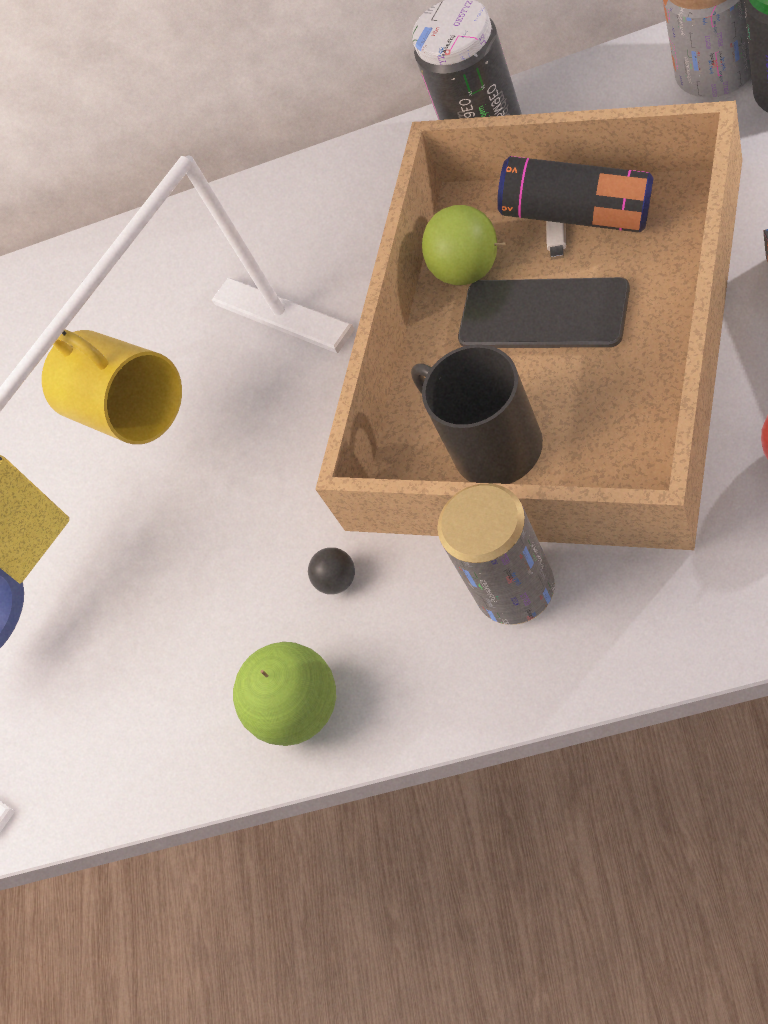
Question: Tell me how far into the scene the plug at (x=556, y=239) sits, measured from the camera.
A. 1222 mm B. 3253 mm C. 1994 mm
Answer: A. 1222 mm

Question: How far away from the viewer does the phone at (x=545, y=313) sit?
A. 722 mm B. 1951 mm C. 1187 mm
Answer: C. 1187 mm

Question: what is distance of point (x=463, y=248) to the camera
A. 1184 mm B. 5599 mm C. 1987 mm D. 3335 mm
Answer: A. 1184 mm

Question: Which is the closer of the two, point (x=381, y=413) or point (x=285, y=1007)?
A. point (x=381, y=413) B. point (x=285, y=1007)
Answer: A. point (x=381, y=413)

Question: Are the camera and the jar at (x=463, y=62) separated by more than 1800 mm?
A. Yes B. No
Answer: B. No

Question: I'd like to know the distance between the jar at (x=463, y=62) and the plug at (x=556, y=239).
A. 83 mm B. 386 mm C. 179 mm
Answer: C. 179 mm

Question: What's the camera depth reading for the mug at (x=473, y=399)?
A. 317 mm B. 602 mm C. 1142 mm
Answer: C. 1142 mm

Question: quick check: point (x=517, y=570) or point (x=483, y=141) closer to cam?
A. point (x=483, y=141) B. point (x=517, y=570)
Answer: B. point (x=517, y=570)

